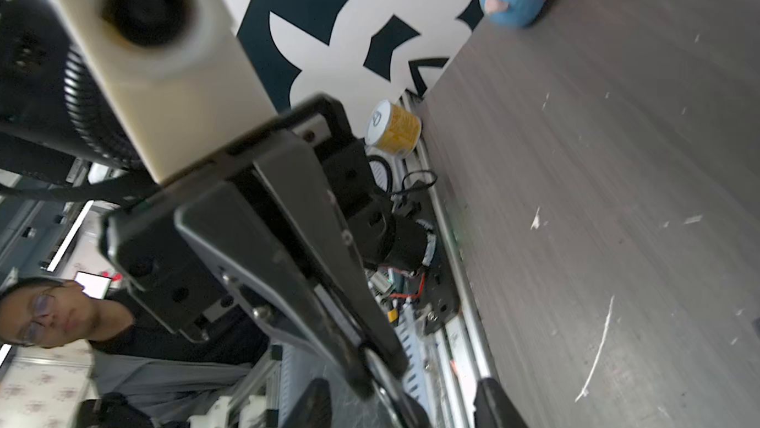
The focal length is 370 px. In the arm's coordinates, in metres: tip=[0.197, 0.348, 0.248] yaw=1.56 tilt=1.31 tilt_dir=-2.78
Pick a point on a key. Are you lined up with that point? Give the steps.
Key: at (394, 399)
Spot straight below the gripper: (400, 396)
Error right in the image ~ 0.008 m
Error up in the image ~ -0.002 m
Image right, in the arm's axes = (cos(yaw), sin(yaw)) = (cos(1.56), sin(1.56)) = (0.011, 1.000)
Image up, in the arm's axes = (-sin(yaw), cos(yaw)) = (-1.000, 0.011)
Move = error right * image right + error up * image up = 0.008 * (0.011, 1.000) + (-0.002) * (-1.000, 0.011) = (0.002, 0.008) m
Goal = tip + move = (0.197, 0.348) + (0.002, 0.008) = (0.199, 0.356) m
Distance to move = sqrt(0.002**2 + 0.008**2) = 0.008 m
Lined up (within 0.02 m)? 0.008 < 0.02, so yes
